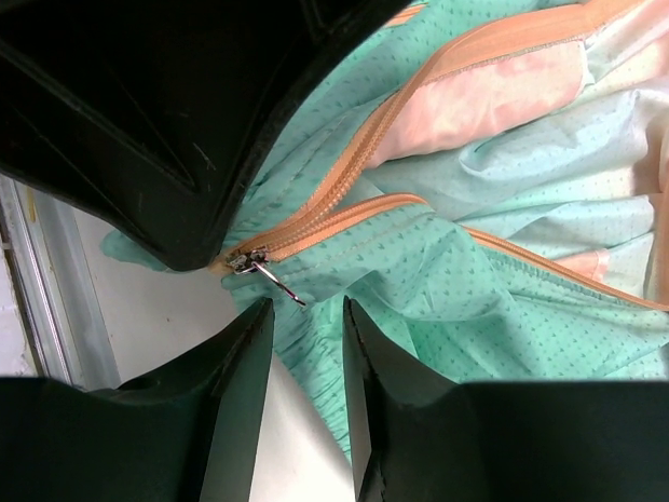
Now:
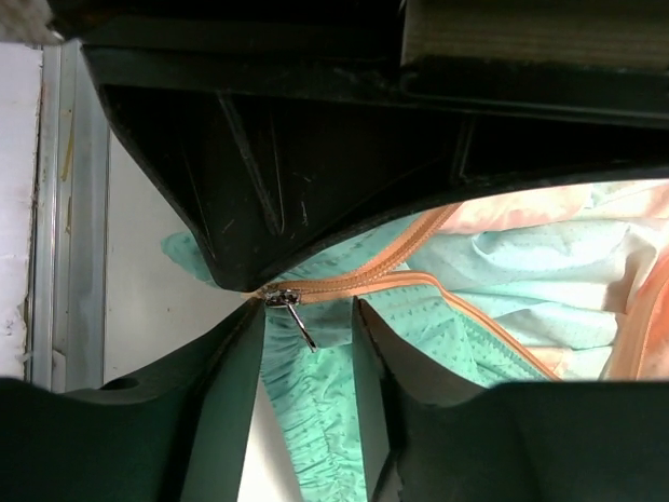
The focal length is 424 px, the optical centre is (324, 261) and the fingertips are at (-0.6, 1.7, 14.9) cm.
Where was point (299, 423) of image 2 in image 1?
[326, 388]
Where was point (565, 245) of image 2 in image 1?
[569, 137]
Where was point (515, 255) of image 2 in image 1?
[513, 164]
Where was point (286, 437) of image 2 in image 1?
[316, 405]
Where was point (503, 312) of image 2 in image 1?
[517, 228]
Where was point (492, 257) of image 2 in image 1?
[487, 173]
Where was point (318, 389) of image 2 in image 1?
[337, 348]
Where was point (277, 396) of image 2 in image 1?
[294, 364]
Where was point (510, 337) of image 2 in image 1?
[533, 254]
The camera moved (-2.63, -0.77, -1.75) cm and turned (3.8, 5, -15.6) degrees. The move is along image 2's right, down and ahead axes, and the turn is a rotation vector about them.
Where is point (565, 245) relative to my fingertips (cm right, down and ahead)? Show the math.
Match in image 1: (569, 137)
Lens distortion: small
Without the rotation = (569, 137) rotated by (-3.8, -5, 15.6) degrees = (539, 233)
Disparity in x = 539 - 565 = -26 px
Pixels from centre = 539 - 324 = 215 px
Depth = (focal length * move right - pixels from centre * move ahead) / disparity = (424 * (-2.63) - 215 * (-1.75)) / (-26) = (-1115.12 - (-376.25)) / (-26) = -738.87 / (-26) = 28.4 cm
Right of the camera = (x - centre x) * depth / focal length = (565 - 324) * 28.4 / 424 = 16.1 cm
Down from the camera = (y - centre y) * depth / focal length = (245 - 261) * 28.4 / 424 = -1.1 cm
From the fingertips = (right, down, depth) - fingertips = (16.1, -1.1, 28.4) - (-0.6, 1.7, 14.9) = (16.7, -2.8, 13.5) cm
Would the fingertips close on that exact spot? no
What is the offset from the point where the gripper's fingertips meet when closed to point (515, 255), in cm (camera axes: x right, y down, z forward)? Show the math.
Match in image 1: (513, 164)
Lens distortion: small
Without the rotation = (513, 164) rotated by (-3.8, -5, 15.6) degrees = (483, 243)
Disparity in x = 483 - 515 = -32 px
Pixels from centre = 483 - 324 = 159 px
Depth = (focal length * move right - pixels from centre * move ahead) / disparity = (424 * (-2.63) - 159 * (-1.75)) / (-32) = (-1115.12 - (-278.25)) / (-32) = -836.87 / (-32) = 26.2 cm
Right of the camera = (x - centre x) * depth / focal length = (515 - 324) * 26.2 / 424 = 11.8 cm
Down from the camera = (y - centre y) * depth / focal length = (255 - 261) * 26.2 / 424 = -0.4 cm
From the fingertips = (right, down, depth) - fingertips = (11.8, -0.4, 26.2) - (-0.6, 1.7, 14.9) = (12.4, -2.1, 11.3) cm
Would the fingertips close on that exact spot? no
